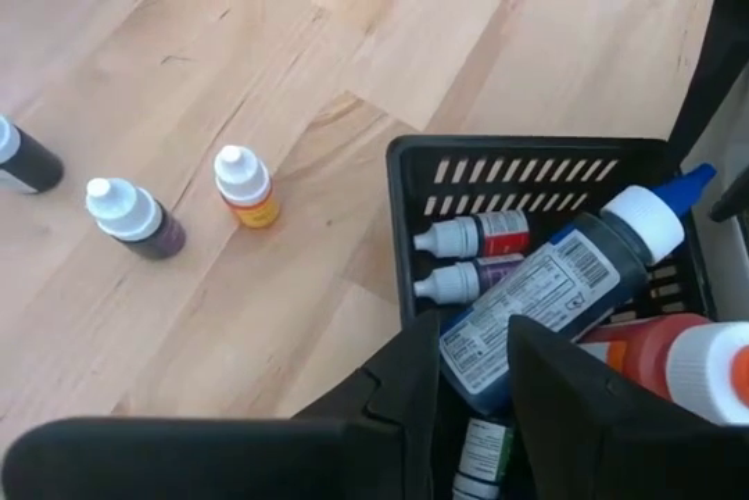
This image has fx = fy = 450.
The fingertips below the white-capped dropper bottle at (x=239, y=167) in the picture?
Yes.
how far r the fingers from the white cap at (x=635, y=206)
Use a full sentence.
Distance from the claw tips to the white cap at (x=635, y=206) is estimated at 7.7 cm.
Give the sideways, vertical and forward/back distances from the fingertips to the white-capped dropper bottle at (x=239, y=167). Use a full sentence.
In the end effector's own frame, reaching the white-capped dropper bottle at (x=239, y=167) takes a move of 7.7 cm to the left, 3.0 cm up and 5.2 cm forward.
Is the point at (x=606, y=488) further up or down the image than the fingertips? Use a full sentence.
The point at (x=606, y=488) is further down in the image.
